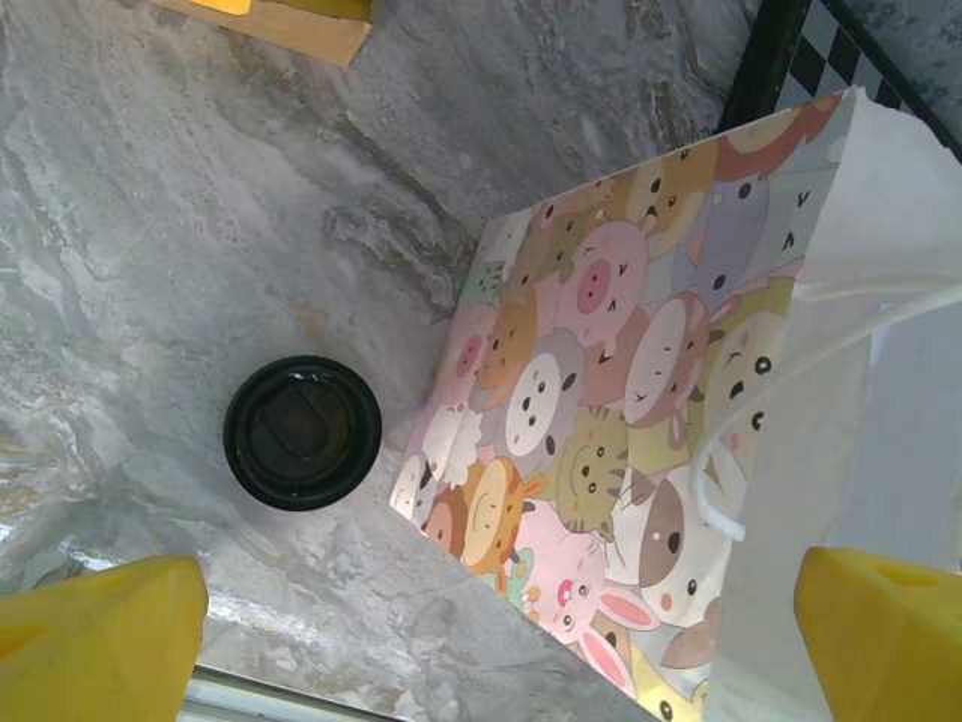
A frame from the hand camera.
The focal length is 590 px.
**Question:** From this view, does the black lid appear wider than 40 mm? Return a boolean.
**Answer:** true

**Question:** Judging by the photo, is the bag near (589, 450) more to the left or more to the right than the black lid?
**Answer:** right

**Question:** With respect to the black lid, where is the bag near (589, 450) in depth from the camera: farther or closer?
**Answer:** closer

